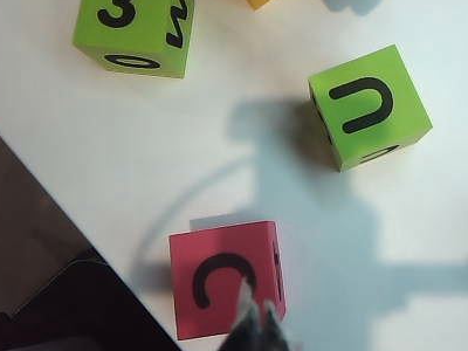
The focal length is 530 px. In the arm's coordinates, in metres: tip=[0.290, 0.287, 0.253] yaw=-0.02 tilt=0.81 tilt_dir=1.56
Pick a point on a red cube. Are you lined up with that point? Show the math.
Red cube: at (212, 257)
Going straight down, the gripper lands at: (301, 277)
Error right in the picture ≈ -0.043 m
Error up in the picture ≈ 0.010 m
Picture right, in the arm's axes = (cos(yaw), sin(yaw)) = (cos(-0.02), sin(-0.02)) = (1.000, -0.020)
Picture up, in the arm's axes = (-sin(yaw), cos(yaw)) = (0.020, 1.000)
Move = error right × picture right + error up × picture up = -0.043 × (1.000, -0.020) + 0.010 × (0.020, 1.000) = (-0.043, 0.011) m
New position = tip + move = (0.290, 0.287) + (-0.043, 0.011) = (0.247, 0.298) m
Length of the move = √((-0.043)² + 0.011²) = 0.044 m
Lined up (within 0.02 m)? 0.044 ≥ 0.02, so no
